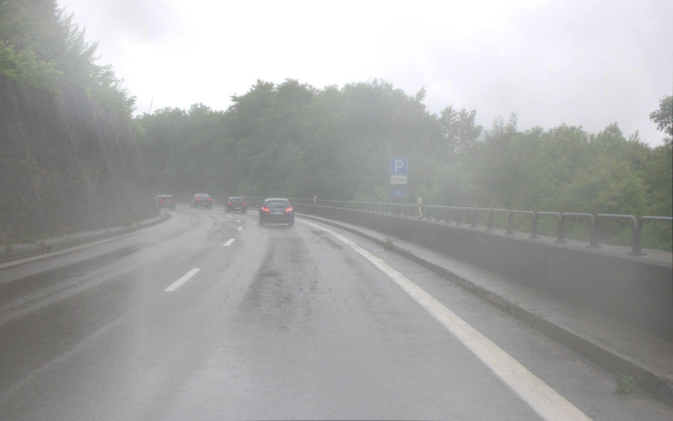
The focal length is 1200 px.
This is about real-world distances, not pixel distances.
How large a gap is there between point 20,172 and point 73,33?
2141 centimetres

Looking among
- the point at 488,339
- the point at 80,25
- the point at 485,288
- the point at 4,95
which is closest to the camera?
the point at 488,339

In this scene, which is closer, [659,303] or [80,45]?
[659,303]

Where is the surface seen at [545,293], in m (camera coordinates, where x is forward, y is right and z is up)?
(16.85, 2.97, -1.21)

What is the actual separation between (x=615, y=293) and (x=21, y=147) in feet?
82.2

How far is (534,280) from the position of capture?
59.9 ft

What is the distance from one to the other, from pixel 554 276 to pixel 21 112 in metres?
24.0

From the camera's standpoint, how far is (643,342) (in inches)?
442

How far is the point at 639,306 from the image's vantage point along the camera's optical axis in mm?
11979

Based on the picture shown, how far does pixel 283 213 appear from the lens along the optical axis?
60.1 meters

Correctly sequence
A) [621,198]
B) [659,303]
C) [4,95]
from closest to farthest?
1. [659,303]
2. [4,95]
3. [621,198]

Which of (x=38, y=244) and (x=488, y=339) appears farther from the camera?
(x=38, y=244)

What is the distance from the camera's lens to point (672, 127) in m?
33.8

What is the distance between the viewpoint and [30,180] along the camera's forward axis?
35.2m

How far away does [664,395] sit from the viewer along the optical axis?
8759mm

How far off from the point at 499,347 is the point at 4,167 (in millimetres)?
23075

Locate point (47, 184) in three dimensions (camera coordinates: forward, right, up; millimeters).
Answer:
(37494, -8955, 677)

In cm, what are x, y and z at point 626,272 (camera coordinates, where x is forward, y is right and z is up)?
(1264, 308, -69)

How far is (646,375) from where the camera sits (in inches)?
369

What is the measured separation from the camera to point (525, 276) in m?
19.0

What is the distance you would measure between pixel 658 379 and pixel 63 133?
36325 millimetres

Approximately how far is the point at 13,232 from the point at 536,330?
812 inches

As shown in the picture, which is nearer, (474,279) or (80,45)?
(474,279)
